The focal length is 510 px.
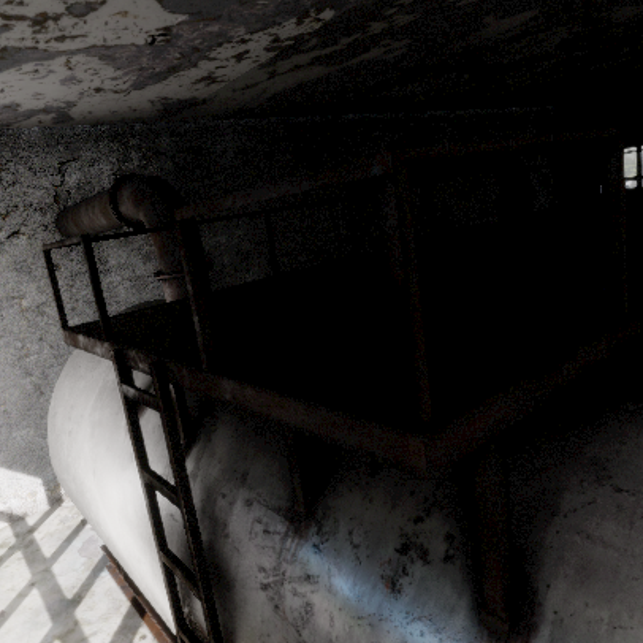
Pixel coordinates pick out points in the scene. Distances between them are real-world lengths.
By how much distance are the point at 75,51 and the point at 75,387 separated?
13.1ft

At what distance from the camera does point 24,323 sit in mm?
8501

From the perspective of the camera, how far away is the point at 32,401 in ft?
28.4

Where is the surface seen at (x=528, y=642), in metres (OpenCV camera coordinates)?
(0.69, 1.11, 1.86)

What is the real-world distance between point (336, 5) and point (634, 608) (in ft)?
21.0

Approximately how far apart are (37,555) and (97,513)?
3.90 m

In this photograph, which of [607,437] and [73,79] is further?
[73,79]

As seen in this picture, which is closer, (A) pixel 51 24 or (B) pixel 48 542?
(A) pixel 51 24

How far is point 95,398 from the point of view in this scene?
531 centimetres

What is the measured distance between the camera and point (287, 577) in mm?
2657

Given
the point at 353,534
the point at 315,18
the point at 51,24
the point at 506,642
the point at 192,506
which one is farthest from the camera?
the point at 315,18

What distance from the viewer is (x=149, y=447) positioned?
409cm

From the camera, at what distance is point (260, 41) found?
672 centimetres

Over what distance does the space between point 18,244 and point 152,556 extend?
6.92 metres

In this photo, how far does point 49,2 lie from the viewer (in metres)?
4.43

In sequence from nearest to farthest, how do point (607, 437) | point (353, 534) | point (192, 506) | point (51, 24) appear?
1. point (607, 437)
2. point (353, 534)
3. point (192, 506)
4. point (51, 24)

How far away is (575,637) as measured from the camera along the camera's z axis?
1789mm

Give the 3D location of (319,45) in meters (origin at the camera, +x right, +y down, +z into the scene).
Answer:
(-0.11, -3.95, 7.39)

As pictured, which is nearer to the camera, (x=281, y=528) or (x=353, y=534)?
(x=353, y=534)

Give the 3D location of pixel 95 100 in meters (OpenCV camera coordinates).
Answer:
(-3.63, -3.51, 7.68)

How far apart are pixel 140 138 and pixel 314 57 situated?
3.98 metres

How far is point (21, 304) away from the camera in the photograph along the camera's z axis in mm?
8447

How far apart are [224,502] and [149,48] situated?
18.3ft
